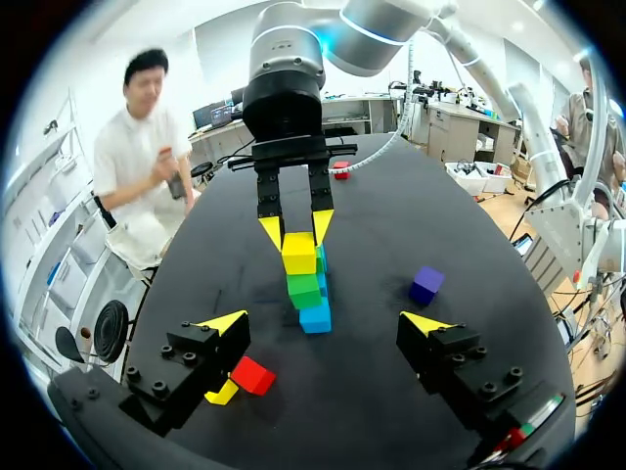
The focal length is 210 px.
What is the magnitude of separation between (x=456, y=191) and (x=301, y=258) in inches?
15.58

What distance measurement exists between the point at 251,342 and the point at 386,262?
20.7 centimetres

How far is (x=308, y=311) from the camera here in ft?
0.679

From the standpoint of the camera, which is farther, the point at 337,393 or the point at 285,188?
the point at 285,188

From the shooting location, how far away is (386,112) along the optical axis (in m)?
2.360

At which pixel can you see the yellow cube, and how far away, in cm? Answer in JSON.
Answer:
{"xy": [300, 253], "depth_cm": 18.8}

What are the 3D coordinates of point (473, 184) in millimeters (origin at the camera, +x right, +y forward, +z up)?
(1375, 1457, 501)

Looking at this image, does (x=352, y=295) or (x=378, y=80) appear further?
(x=378, y=80)

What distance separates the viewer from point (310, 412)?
0.152 m

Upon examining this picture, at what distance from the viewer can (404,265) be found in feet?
0.888

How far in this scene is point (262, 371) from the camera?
0.165 meters

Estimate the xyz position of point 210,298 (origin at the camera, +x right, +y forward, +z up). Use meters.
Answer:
(-0.168, 0.269, -0.088)

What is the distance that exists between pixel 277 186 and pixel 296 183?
0.948 feet

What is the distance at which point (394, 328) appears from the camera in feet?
0.688

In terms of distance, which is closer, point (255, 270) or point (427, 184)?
point (255, 270)

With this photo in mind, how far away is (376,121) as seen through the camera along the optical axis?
97.45 inches

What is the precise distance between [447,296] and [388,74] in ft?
10.240

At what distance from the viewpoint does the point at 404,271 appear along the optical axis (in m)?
0.264
